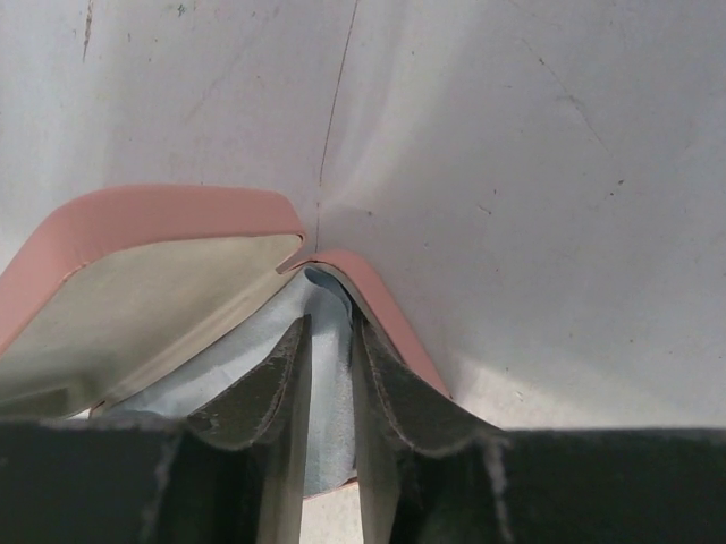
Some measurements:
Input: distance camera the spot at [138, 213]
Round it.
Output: about 9 centimetres
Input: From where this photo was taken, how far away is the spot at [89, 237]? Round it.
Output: about 9 centimetres
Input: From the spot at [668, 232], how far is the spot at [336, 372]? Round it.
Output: about 10 centimetres
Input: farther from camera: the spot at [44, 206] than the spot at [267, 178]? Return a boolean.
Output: true
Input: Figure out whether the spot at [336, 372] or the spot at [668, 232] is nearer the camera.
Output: the spot at [668, 232]
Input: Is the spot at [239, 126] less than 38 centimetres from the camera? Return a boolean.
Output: true
